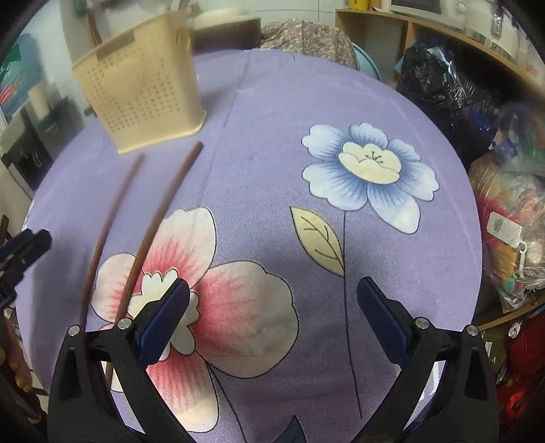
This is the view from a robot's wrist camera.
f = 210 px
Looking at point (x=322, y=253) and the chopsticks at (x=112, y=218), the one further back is the chopsticks at (x=112, y=218).
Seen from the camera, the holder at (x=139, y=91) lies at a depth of six inches.
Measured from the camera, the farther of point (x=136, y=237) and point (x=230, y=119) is point (x=230, y=119).
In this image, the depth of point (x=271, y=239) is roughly six inches.
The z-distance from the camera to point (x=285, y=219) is six inches.
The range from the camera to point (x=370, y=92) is ten inches.
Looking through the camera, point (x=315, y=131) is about eight inches away.
